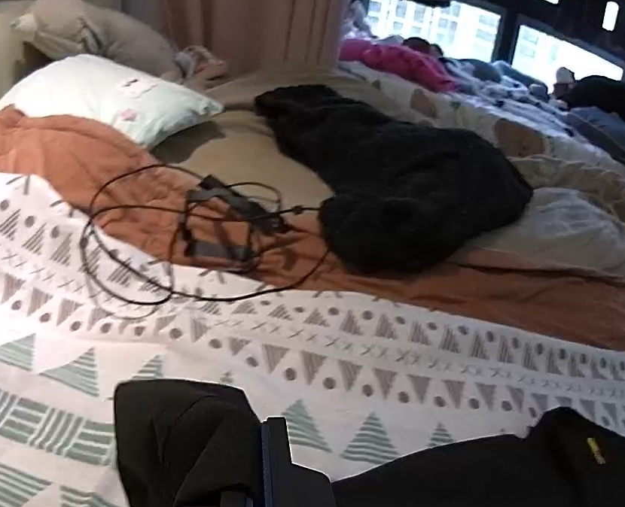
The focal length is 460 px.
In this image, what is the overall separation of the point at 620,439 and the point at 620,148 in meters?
1.255

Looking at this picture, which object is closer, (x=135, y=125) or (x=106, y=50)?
(x=135, y=125)

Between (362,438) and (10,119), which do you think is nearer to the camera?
(362,438)

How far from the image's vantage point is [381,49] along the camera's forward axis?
1477mm

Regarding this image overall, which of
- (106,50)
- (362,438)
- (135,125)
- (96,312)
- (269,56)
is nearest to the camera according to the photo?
(362,438)

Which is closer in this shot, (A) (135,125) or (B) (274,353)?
(B) (274,353)

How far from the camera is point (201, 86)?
1038 mm

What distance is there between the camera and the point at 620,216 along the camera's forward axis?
0.995 m

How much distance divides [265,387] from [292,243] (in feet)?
0.900

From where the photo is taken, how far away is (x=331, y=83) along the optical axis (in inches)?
47.53

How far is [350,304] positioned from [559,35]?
2.093 m

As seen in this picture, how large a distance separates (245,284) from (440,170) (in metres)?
0.407

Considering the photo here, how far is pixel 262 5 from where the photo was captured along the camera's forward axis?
1.181m

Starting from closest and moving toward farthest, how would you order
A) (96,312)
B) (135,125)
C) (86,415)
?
1. (86,415)
2. (96,312)
3. (135,125)

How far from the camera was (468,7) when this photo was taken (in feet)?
6.308

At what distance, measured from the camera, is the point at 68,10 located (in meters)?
0.795

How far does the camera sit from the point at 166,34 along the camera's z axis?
47.99 inches

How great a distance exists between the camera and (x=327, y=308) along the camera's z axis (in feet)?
1.931

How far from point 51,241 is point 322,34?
98.6 cm

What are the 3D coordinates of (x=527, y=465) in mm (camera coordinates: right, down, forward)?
(228, 206, 401)

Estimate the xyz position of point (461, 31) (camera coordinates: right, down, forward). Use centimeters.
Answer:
(74.1, -108.2, 197.8)

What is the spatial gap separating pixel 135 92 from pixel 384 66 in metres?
0.943

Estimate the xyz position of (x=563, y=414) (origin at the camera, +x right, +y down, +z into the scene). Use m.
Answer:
(0.290, 0.170, 0.444)
